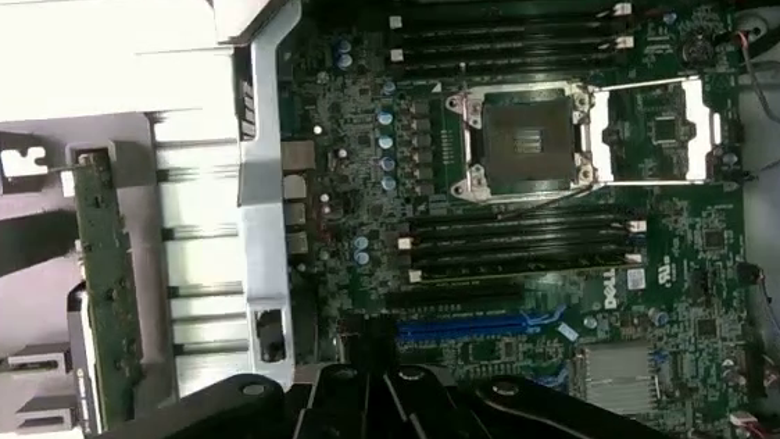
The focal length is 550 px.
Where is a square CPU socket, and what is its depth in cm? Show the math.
Position in the image: (528, 136)
Opposite edges: (483, 141), (573, 140)
Size in pixels = √((573 − 483)² + (141 − 140)²) = 90 px
Physical size ≈ 5.8 cm
Distance = focal length × physical size / size in pixels = 550 × 5.8 / 90 = 35.4 cm
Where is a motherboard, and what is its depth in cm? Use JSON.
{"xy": [512, 174], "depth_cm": 35.0}
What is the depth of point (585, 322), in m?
0.35
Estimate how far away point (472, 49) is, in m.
0.35
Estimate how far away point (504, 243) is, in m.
0.35
